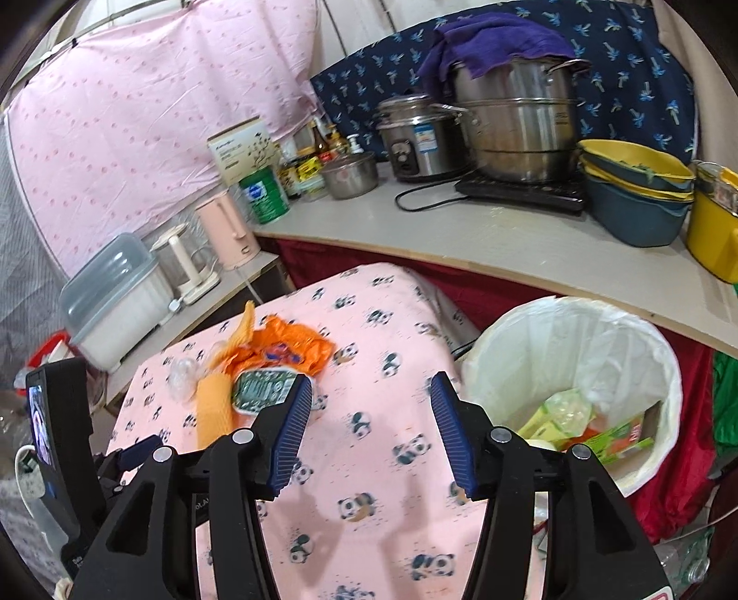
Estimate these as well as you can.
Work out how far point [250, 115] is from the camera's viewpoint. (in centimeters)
90.0 centimeters
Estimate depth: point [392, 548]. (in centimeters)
17.6 centimeters
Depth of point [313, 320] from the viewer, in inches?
17.8 inches
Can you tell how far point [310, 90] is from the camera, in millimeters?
1003 millimeters
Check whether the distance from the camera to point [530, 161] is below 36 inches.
Yes
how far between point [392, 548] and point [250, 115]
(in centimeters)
133.8 centimeters
